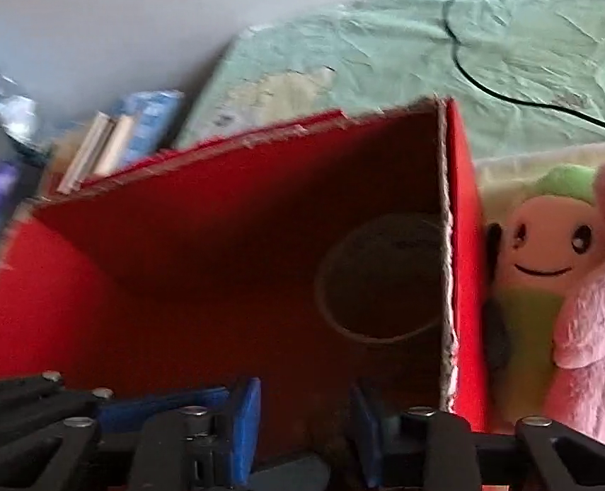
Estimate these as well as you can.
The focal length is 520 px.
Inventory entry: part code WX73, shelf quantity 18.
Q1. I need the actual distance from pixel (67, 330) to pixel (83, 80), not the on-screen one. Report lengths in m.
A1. 0.577 m

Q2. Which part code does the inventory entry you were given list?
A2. WX73

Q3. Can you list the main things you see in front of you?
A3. An open box, soft toys, books, a black cable, green fabric and gripper jaws

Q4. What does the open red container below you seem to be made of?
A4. Cardboard

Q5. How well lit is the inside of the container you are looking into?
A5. The inside is dim and shadowy, especially towards the bottom.

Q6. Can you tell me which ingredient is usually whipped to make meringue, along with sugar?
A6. Egg whites

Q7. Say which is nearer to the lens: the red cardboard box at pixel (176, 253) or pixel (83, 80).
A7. The red cardboard box at pixel (176, 253)

